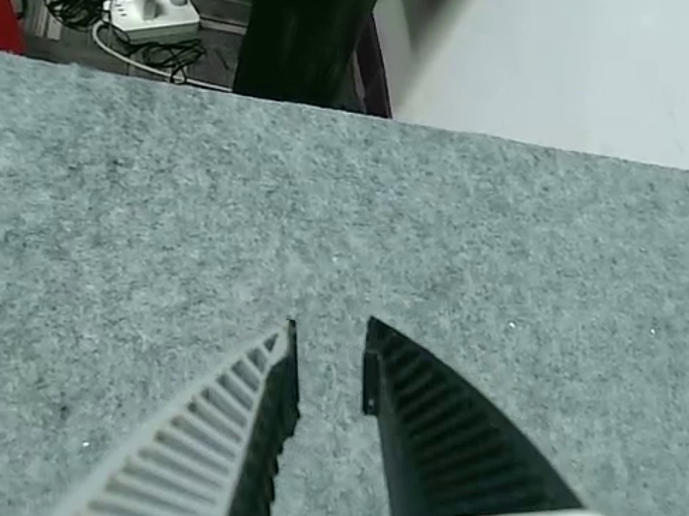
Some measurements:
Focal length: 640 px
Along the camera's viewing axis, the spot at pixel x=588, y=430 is 28 centimeters out.
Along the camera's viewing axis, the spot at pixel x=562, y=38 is 61 centimeters out.
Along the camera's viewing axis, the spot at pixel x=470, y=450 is 10 centimeters out.
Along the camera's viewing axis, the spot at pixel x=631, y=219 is 33 centimeters out.
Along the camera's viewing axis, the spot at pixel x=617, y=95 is 54 centimeters out.
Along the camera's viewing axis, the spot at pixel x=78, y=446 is 22 centimeters out.
